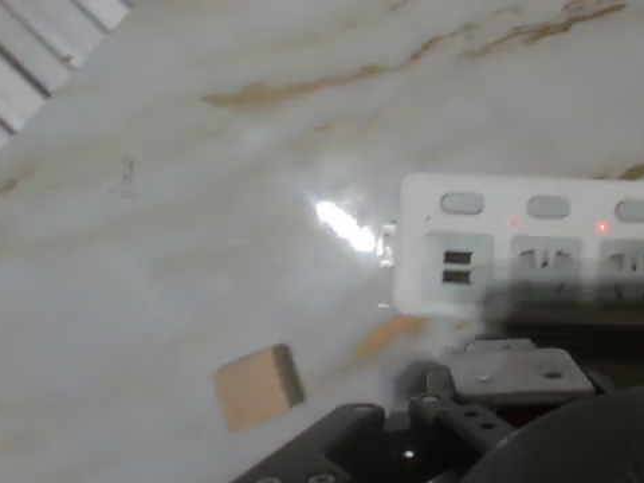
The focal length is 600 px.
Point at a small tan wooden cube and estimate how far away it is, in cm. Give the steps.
Position in the image: (258, 384)
Opposite edges: (220, 401), (297, 374)
Size in pixels = sqrt((297 - 220)**2 + (401 - 374)**2) = 82 px
True size ~ 4.1 cm
Depth = focal length * true size / size in pixels = 600 * 4.1 / 82 = 30.0 cm
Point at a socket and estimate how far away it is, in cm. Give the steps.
Position in the image: (458, 252)
Opposite edges: (455, 302), (459, 232)
Size in pixels = sqrt((459 - 455)**2 + (302 - 232)**2) = 70 px
True size ~ 3.3 cm
Depth = focal length * true size / size in pixels = 600 * 3.3 / 70 = 28.3 cm
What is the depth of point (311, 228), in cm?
32.3
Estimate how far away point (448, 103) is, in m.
0.33
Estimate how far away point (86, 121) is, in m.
0.33
